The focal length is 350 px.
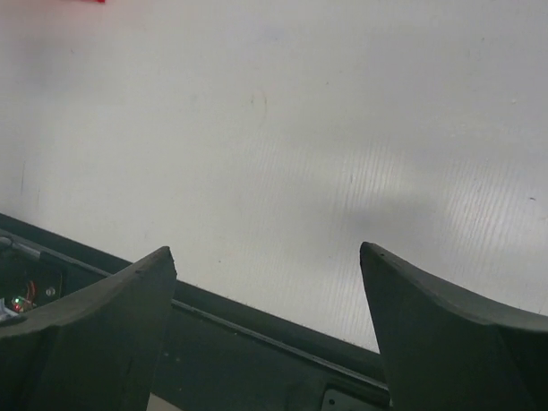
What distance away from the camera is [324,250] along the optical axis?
0.367 metres

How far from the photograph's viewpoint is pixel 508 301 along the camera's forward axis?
305 millimetres

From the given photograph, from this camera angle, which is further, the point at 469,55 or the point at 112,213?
the point at 112,213

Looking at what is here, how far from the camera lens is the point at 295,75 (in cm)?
37.2

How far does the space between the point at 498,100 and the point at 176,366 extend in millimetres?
459

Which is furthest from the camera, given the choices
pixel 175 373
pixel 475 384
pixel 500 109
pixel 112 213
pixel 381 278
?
pixel 112 213

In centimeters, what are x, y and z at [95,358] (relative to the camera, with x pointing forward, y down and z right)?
(8.1, 3.6, -4.2)

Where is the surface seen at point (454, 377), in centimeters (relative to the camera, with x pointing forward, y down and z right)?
(7.5, 3.7, 3.9)

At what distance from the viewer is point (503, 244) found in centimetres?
30.5

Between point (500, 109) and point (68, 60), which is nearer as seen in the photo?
point (500, 109)

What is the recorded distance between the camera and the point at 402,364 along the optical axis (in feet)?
0.343

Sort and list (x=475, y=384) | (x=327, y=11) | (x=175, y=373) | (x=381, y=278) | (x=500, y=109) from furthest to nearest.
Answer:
(x=175, y=373)
(x=327, y=11)
(x=500, y=109)
(x=381, y=278)
(x=475, y=384)

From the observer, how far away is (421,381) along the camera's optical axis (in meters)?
0.092

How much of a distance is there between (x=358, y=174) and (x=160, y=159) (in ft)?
0.816

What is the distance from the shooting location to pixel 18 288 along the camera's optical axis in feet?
1.732

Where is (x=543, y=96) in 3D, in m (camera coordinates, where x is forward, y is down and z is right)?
(0.291, -0.091, 0.224)

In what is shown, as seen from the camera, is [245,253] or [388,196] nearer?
[388,196]

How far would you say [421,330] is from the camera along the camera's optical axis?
91 millimetres

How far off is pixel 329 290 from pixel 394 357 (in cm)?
26.0

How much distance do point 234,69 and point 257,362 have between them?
337 millimetres

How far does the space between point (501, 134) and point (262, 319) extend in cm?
30.1

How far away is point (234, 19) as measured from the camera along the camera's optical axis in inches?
15.62

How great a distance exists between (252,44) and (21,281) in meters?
0.494
